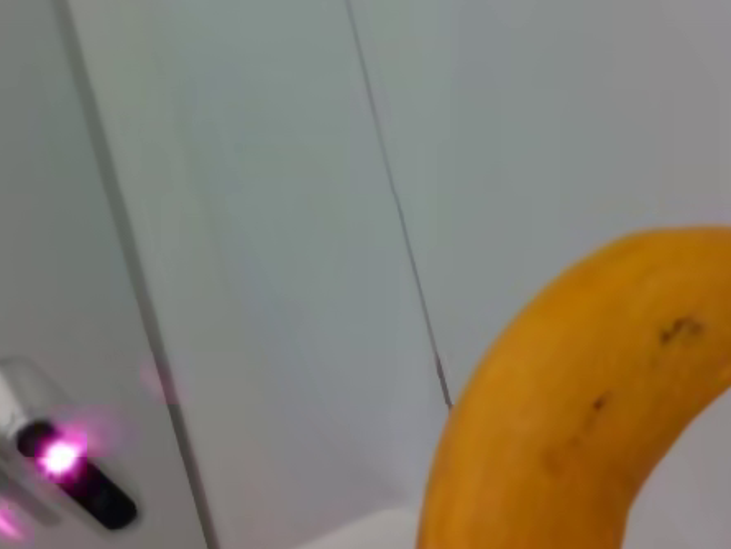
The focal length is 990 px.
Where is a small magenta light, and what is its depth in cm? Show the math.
Position in the image: (59, 456)
Opposite edges: (45, 472), (74, 443)
Apparent size = sqrt((74 - 45)^2 + (472 - 443)^2) = 41 px
Physical size ≈ 1.6 cm
Depth = focal length * physical size / apparent size = 990 * 1.6 / 41 = 38.6 cm
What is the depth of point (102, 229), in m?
1.479
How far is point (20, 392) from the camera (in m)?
0.429
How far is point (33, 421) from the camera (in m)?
0.414
